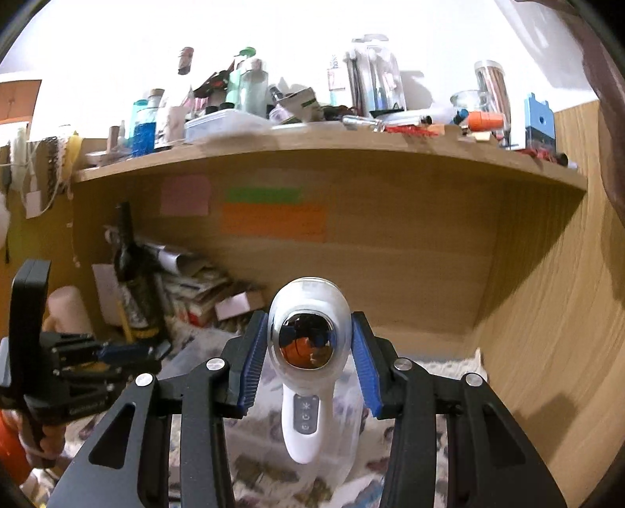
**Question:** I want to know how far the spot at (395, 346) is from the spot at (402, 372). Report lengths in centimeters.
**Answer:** 42.6

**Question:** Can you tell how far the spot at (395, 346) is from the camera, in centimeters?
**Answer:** 44.7

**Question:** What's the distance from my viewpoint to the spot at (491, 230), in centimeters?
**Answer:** 34.4

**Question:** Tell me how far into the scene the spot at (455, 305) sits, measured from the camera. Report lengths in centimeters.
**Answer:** 39.5

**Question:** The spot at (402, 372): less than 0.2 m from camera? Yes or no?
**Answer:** yes

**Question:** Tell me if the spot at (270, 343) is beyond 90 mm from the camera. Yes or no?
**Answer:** yes

